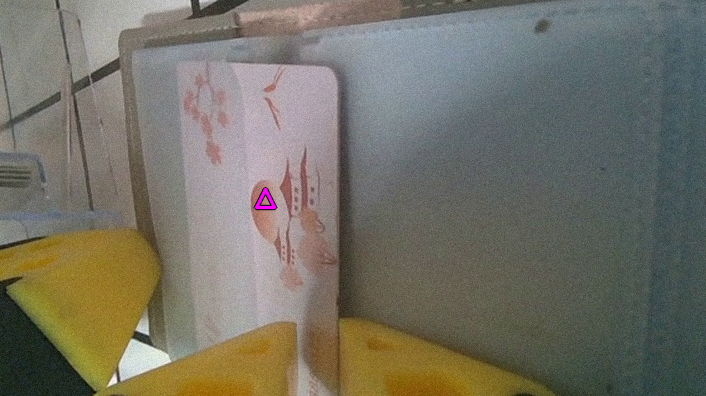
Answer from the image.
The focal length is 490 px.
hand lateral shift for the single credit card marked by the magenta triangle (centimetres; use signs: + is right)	-1
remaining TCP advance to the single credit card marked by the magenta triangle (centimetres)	2
